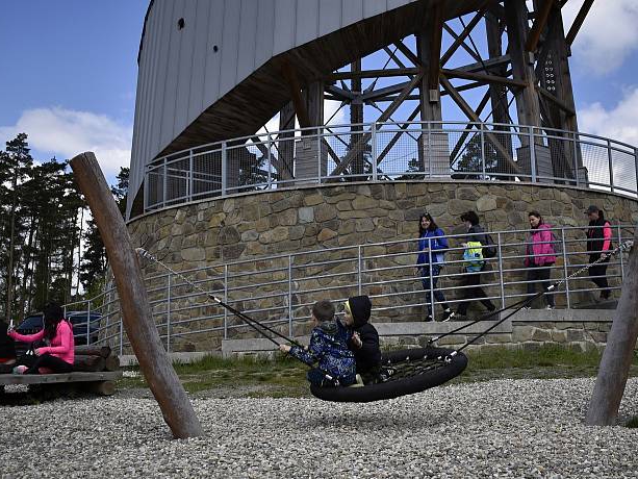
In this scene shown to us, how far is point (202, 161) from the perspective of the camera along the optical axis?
55.8 ft

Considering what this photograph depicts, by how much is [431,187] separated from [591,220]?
316 centimetres

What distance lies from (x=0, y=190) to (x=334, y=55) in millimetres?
26926

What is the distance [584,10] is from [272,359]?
44.2ft

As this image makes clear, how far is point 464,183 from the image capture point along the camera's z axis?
1496 centimetres

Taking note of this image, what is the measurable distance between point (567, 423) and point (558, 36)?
52.5 ft

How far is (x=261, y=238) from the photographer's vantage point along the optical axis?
1541 cm

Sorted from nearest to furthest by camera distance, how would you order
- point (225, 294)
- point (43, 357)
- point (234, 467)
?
1. point (234, 467)
2. point (43, 357)
3. point (225, 294)

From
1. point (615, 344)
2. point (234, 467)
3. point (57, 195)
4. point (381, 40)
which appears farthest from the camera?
point (57, 195)

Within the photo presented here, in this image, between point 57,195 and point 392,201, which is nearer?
point 392,201

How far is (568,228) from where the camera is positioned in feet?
41.0

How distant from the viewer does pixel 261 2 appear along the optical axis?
1745 centimetres

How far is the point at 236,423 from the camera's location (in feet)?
23.9

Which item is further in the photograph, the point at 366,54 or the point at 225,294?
the point at 366,54

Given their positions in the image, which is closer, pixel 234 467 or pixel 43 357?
pixel 234 467

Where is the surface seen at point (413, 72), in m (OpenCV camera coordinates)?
(2.31, -4.06, 18.63)

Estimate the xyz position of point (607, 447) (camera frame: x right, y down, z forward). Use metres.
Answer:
(2.03, 1.46, 5.35)

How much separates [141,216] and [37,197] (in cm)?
2364

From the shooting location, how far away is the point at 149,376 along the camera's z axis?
6.46 metres

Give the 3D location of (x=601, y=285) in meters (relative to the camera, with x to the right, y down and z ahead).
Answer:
(4.84, 0.79, 13.06)

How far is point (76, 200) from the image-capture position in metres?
40.5

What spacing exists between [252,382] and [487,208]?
6582 mm

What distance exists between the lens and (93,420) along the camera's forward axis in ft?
25.5
